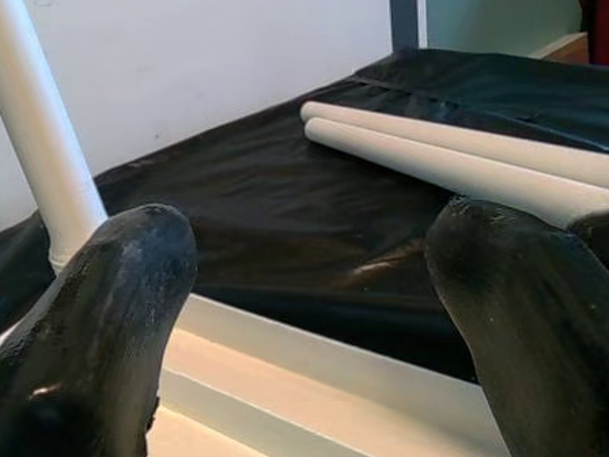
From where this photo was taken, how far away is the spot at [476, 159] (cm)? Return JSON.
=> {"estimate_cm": 45.0}
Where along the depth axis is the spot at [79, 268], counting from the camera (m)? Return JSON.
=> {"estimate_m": 0.070}
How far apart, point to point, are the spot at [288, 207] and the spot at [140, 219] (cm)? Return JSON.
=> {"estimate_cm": 41.7}
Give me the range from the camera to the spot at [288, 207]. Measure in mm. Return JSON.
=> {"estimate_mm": 503}
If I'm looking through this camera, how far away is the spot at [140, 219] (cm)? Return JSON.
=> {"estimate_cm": 8.7}
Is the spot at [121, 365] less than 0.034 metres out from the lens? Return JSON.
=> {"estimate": false}
